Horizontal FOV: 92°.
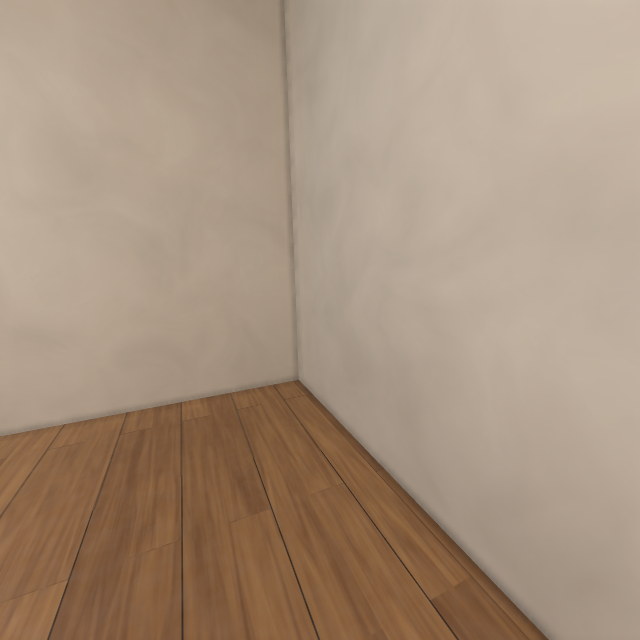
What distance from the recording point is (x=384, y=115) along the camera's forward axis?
1007 mm

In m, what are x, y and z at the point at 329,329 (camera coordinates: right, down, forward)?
(0.048, 0.048, 1.576)

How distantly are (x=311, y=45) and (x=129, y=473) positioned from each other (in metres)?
2.027

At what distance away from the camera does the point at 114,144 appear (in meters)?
1.493

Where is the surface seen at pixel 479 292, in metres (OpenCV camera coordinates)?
(0.387, -0.067, 0.751)

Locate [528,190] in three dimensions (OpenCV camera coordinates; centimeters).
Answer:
(42.0, -26.1, 62.3)

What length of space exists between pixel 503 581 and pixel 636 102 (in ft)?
3.378

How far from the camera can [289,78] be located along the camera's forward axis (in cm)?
171.8

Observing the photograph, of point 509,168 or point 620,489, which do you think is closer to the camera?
point 620,489

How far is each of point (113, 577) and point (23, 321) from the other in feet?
4.174

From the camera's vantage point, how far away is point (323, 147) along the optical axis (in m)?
1.427

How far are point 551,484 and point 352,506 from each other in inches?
24.61

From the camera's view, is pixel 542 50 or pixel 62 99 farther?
pixel 62 99

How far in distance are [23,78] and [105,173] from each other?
1.432ft

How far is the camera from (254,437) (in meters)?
1.464

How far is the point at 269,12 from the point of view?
1.656 meters

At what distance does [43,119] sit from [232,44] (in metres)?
0.976

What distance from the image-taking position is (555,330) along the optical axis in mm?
604

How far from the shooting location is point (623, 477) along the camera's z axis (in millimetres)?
530

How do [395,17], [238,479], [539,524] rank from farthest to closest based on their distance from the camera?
[238,479], [395,17], [539,524]

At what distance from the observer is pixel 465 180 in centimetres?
75.4

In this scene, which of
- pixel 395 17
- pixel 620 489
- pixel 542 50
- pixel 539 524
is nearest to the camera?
pixel 620 489
